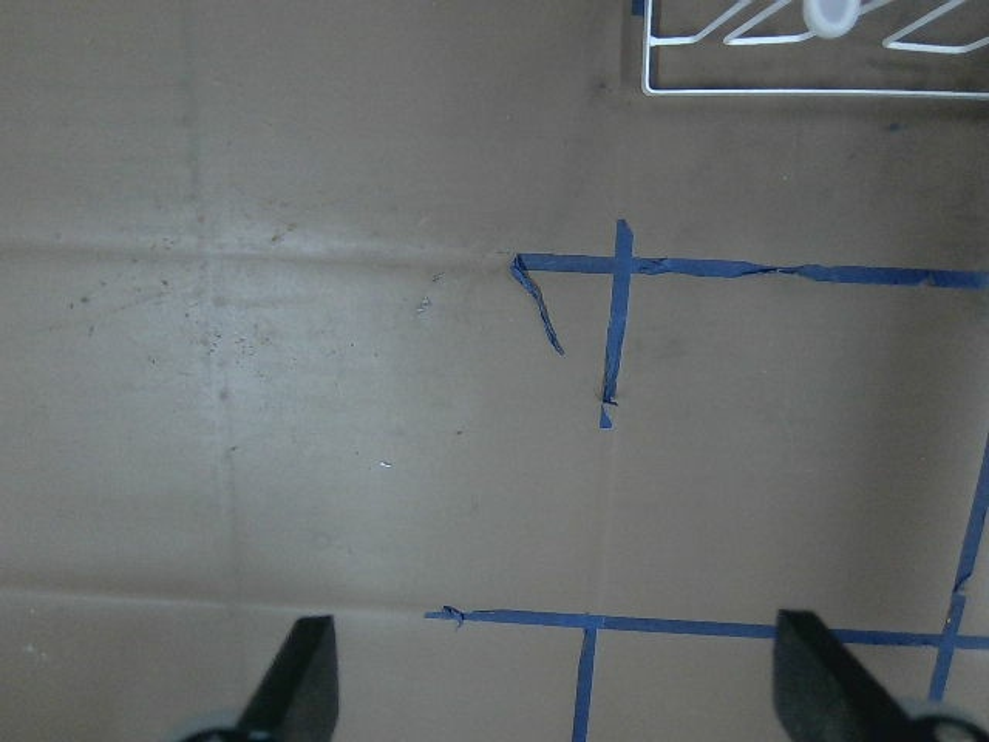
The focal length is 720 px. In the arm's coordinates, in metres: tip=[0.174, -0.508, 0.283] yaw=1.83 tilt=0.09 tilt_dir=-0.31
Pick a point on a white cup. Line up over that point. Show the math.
White cup: at (825, 27)
Where the gripper would land: (540, 377)
Offset right in the picture ~ 0.095 m
Offset up in the picture ~ 0.152 m
Picture right, in the arm's axes = (cos(yaw), sin(yaw)) = (cos(1.83), sin(1.83)) = (-0.256, 0.967)
Picture up, in the arm's axes = (-sin(yaw), cos(yaw)) = (-0.967, -0.256)
Move = offset right * picture right + offset up * picture up = 0.095 * (-0.256, 0.967) + 0.152 * (-0.967, -0.256) = (-0.171, 0.053) m
Goal = tip + move = (0.174, -0.508) + (-0.171, 0.053) = (0.003, -0.455) m
Length of the move = sqrt((-0.171)**2 + 0.053**2) = 0.179 m
Lined up already (within 0.02 m)? 0.179 >= 0.02, so no
